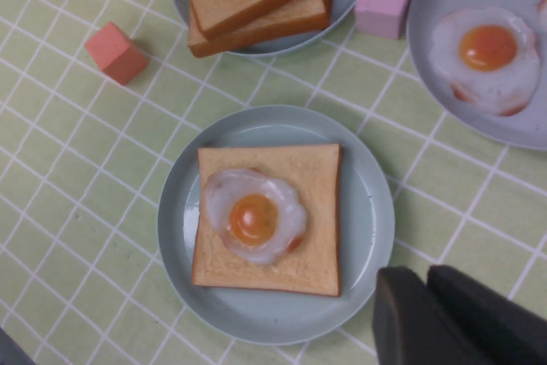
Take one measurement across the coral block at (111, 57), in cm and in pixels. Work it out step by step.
Actual span: about 3.8 cm
Opposite edges: (100, 68), (131, 41)
Apparent span = sqrt((131 - 100)^2 + (68 - 41)^2) = 41 px
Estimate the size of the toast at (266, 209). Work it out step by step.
Actual span: about 11.0 cm
Opposite edges: (266, 289), (267, 147)
Apparent span = sqrt((267 - 266)^2 + (289 - 147)^2) = 142 px
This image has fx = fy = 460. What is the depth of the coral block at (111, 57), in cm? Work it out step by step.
Depth = focal length * actual span / apparent span = 460 * 3.8 / 41 = 42.6 cm
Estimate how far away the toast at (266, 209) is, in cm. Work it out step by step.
Depth = focal length * actual span / apparent span = 460 * 11.0 / 142 = 35.6 cm
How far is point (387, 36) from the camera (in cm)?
36.8
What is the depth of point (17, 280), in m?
0.437
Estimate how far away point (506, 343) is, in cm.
8.1
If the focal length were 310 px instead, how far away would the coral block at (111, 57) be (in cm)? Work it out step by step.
Depth = focal length * actual span / apparent span = 310 * 3.8 / 41 = 28.7 cm
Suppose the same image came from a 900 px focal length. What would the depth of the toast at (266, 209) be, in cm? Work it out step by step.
Depth = focal length * actual span / apparent span = 900 * 11.0 / 142 = 69.7 cm
